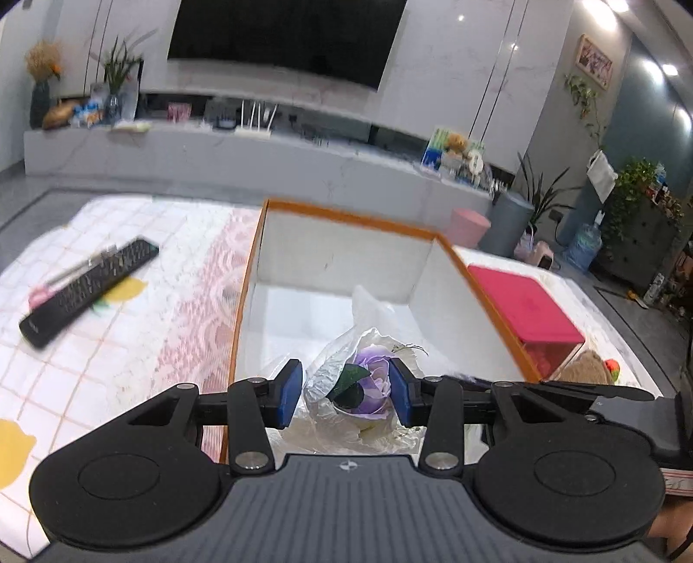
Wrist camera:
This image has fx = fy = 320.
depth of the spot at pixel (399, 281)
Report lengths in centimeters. 41 cm
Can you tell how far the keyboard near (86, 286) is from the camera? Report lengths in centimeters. 28 cm
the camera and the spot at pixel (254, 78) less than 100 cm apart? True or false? False
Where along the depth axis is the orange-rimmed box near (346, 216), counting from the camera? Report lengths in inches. 14 in
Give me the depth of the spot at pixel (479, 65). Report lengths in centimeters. 151 cm
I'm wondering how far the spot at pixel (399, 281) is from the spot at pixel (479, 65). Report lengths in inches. 74 in
